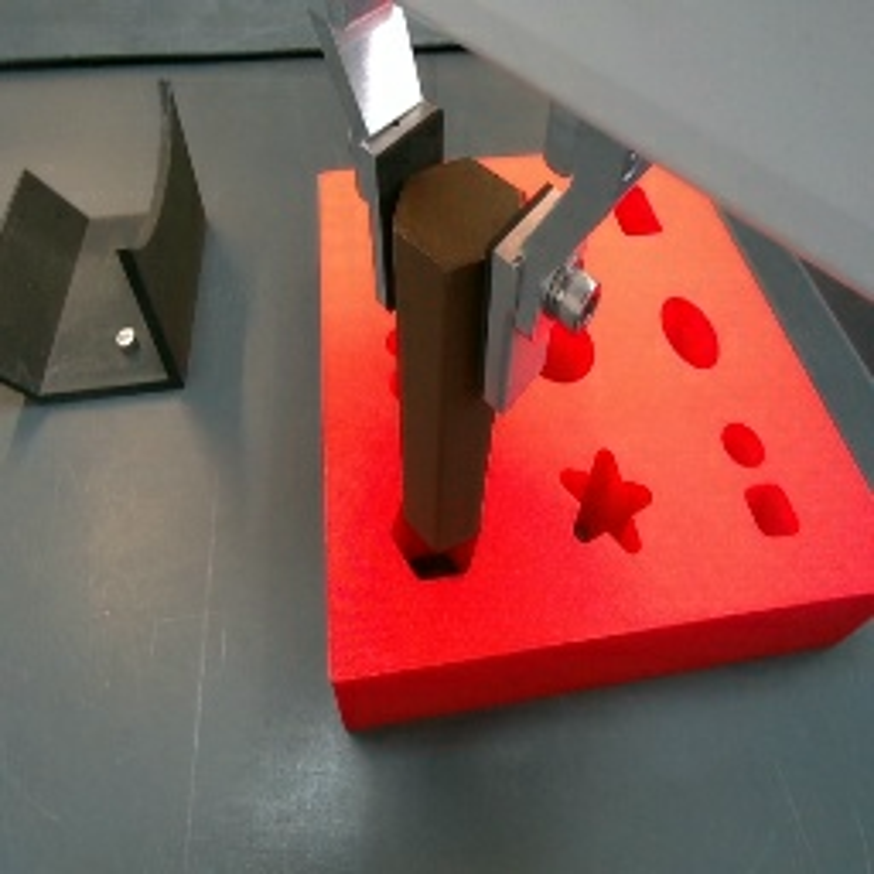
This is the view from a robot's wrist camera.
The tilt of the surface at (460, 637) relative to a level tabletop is 1 deg.
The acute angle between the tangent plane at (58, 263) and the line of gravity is 31 deg.
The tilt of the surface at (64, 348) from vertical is 89 deg.
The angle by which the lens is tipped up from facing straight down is 36 deg.
